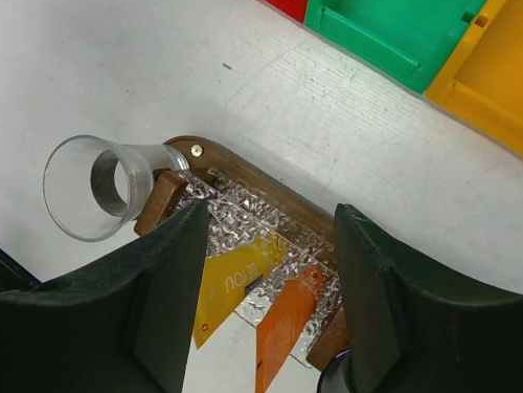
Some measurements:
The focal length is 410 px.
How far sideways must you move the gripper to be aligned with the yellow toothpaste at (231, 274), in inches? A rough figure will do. Left 1 inch
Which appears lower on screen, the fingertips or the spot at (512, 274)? The spot at (512, 274)
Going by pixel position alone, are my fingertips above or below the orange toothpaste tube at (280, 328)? Above
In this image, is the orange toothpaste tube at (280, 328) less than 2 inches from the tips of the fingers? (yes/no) No
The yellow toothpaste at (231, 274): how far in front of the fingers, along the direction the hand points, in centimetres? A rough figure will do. 4 centimetres
